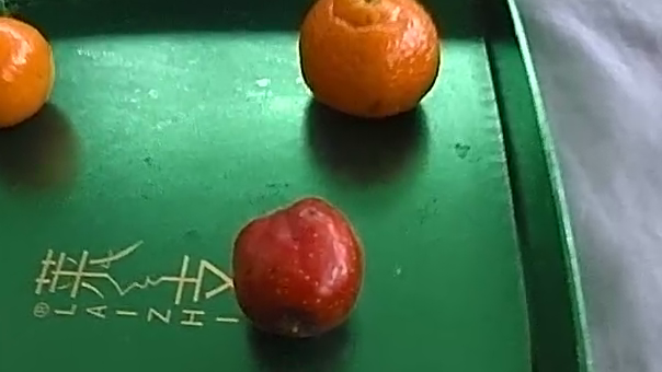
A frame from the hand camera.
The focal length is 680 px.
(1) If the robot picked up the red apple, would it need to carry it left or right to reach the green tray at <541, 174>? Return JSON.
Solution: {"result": "right"}
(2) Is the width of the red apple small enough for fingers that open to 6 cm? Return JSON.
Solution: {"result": true}
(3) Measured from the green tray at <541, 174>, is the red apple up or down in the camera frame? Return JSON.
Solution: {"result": "down"}
